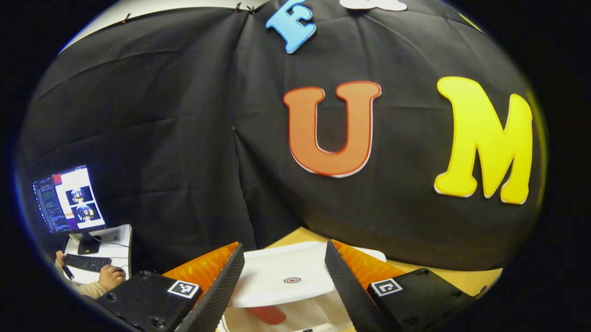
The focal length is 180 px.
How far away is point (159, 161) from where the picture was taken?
0.563m

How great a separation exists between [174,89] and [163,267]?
100.3cm

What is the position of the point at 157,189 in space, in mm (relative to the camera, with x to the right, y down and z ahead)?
(-581, 107, 578)

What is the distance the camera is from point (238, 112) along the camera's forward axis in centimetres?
66.3

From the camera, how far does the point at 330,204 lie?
1.721ft

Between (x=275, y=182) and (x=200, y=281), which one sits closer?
(x=200, y=281)

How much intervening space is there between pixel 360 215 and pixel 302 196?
0.678 ft

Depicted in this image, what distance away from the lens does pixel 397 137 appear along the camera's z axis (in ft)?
1.197

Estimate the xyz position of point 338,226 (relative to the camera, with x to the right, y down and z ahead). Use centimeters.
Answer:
(13.8, 21.9, 52.5)

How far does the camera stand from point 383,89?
0.357 metres

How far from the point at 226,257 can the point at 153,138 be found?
687 mm

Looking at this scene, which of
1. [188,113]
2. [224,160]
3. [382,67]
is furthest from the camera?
[224,160]

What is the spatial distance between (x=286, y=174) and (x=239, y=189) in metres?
0.275

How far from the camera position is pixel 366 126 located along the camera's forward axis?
411 mm

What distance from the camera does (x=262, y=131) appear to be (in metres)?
0.619

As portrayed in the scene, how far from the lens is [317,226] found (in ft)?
1.989

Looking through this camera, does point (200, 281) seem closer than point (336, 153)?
Yes
